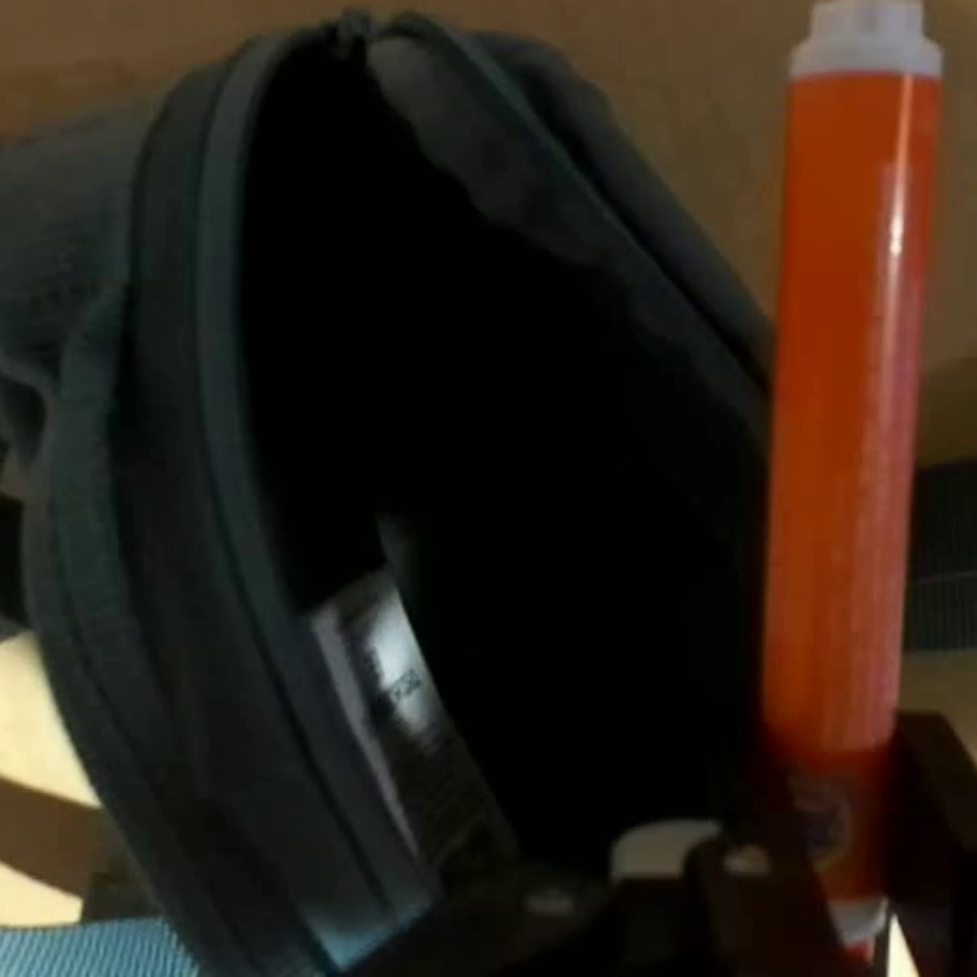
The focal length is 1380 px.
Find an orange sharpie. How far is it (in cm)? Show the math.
Location: (850, 419)
Endpoints: (771, 471), (912, 481)
Apparent size = √((912 - 771)² + (481 - 471)²) = 141 px
Real size ≈ 1.5 cm
Distance = focal length · real size / apparent size = 1380 · 1.5 / 141 = 14.7 cm
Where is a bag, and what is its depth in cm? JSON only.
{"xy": [147, 534], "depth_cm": 17.5}
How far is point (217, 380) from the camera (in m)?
0.172
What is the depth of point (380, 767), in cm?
18.8
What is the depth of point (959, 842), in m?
0.134
